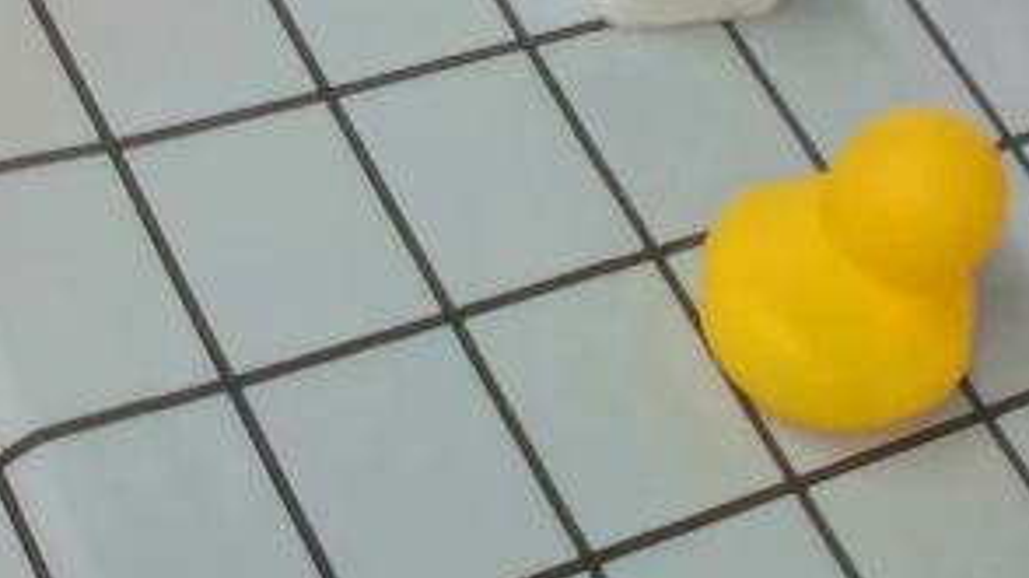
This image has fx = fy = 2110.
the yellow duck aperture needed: 4.5 cm
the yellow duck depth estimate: 35.3 cm
